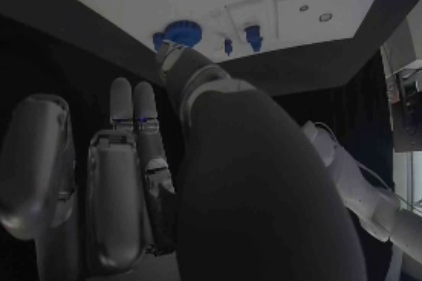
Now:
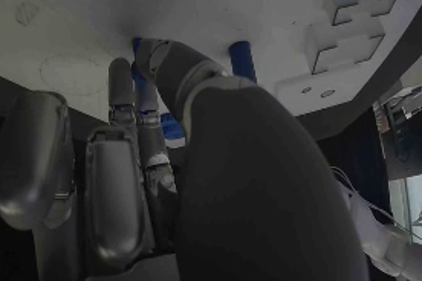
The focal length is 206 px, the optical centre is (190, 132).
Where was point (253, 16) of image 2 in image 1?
out of view
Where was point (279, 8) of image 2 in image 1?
out of view
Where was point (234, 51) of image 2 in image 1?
out of view
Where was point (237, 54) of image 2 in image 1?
out of view
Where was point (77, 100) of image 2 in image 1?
out of view
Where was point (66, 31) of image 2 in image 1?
out of view
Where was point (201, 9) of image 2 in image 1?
out of view
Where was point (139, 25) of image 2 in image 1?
out of view
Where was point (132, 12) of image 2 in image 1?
out of view
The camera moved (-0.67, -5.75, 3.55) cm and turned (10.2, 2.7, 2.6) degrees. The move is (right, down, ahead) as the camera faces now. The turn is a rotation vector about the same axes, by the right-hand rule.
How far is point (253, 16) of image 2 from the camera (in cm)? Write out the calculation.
In image 1: out of view, so can't triangulate
Depth by eye ≈ 11.7 cm
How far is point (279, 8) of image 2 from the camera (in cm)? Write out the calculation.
In image 1: out of view, so can't triangulate
Depth by eye ≈ 12.7 cm
